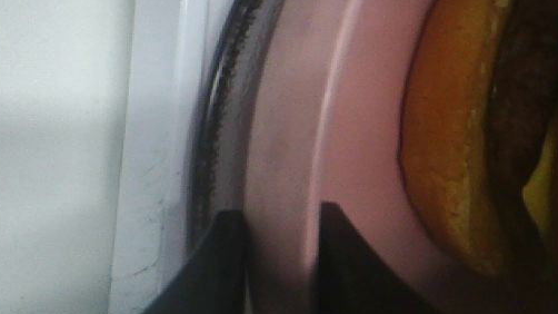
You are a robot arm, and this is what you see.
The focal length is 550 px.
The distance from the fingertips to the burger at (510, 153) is 8 centimetres.
